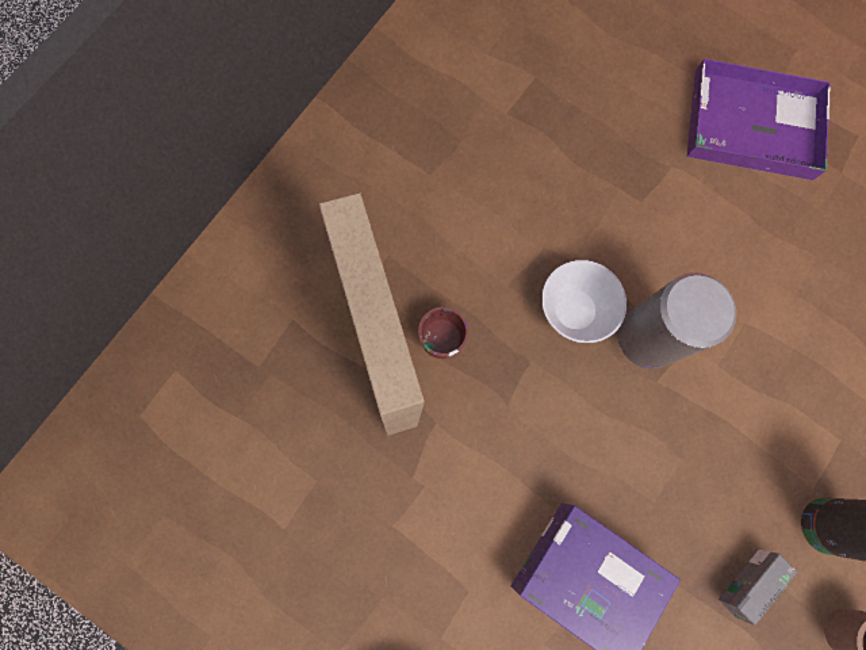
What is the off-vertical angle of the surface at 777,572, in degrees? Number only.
89
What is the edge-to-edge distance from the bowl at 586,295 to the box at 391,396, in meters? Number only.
0.149
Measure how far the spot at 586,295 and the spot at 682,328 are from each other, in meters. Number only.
0.141
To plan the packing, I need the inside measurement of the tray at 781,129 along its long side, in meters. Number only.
0.139
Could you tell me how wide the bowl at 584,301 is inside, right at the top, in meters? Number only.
0.080
